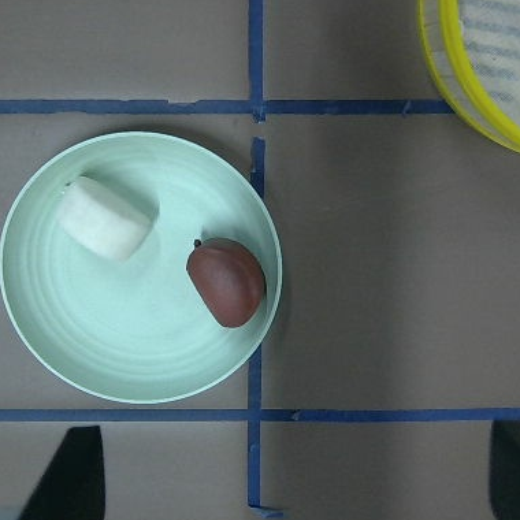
Query: Based on this camera view, which vertical direction (down or up) increases the gripper's clearance from the white bun near column 110, row 219?
Result: Down.
Query: Tell me if the brown bun near column 227, row 281 is on the right or left side of the gripper as shown in the photo.
Result: Left.
Query: Which way do you shift the gripper sideways to widen the gap between it and the white bun near column 110, row 219?
Result: Right.
